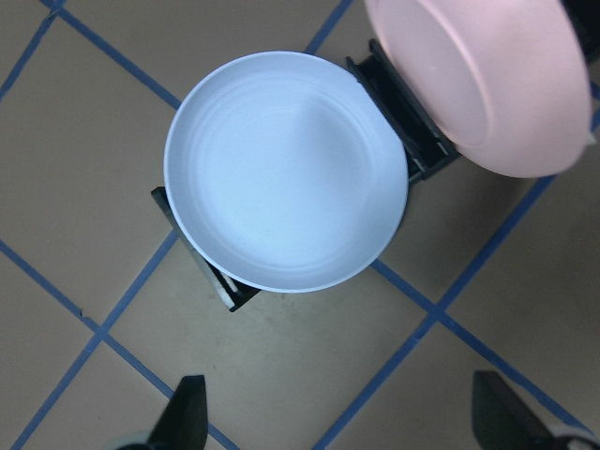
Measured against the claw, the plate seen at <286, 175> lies left.
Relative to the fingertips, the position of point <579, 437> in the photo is lower.
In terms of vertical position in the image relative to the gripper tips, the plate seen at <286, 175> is further up.
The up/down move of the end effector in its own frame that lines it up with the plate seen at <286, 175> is 0.08m up.
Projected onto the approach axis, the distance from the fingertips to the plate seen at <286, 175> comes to 0.23m.
